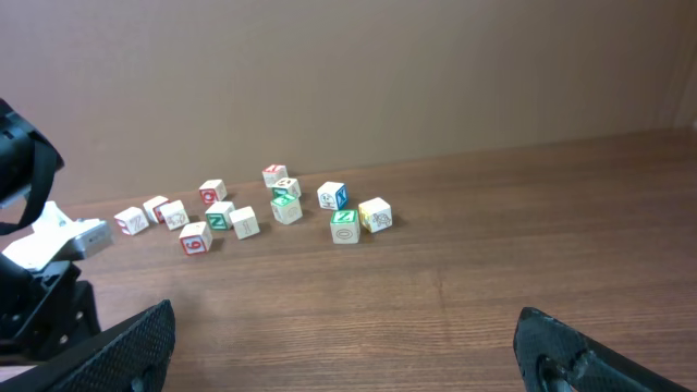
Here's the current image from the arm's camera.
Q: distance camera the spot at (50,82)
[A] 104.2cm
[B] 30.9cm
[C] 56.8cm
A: C
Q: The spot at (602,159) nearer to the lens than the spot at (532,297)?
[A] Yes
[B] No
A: B
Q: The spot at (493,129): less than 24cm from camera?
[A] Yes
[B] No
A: B
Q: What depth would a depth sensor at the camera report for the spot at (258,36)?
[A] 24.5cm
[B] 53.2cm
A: B
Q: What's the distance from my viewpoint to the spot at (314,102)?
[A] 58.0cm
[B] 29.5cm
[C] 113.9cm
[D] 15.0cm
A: A
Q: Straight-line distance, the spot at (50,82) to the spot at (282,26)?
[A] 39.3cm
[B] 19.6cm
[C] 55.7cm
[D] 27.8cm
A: A
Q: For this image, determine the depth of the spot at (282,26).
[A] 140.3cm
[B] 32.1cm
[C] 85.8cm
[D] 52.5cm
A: D
